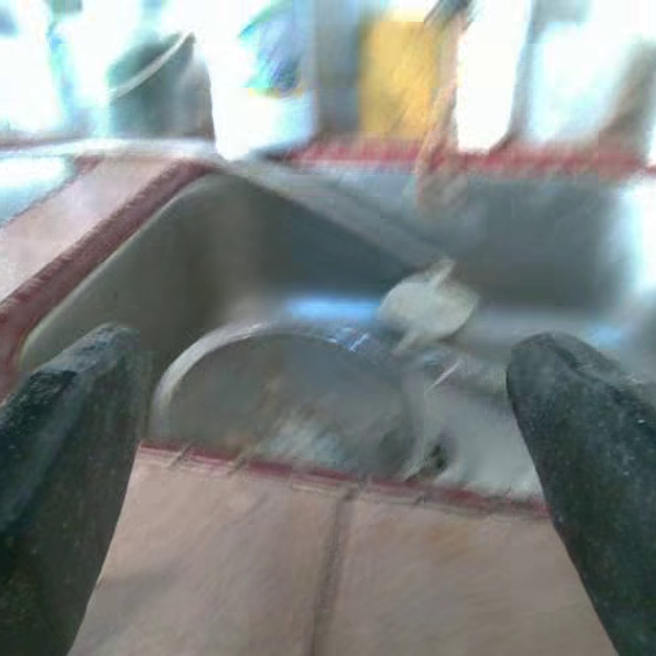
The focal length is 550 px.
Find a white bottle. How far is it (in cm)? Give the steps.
Pixel: (257, 41)
Edges: (211, 80), (312, 74)
Apparent size = √((312 - 211)² + (80 - 74)²) = 101 px
Real size ≈ 7.6 cm
Distance from the camera = focal length × real size / apparent size = 550 × 7.6 / 101 = 41.4 cm
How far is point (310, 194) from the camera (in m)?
0.435
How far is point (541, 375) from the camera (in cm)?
9.0
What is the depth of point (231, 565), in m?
0.142
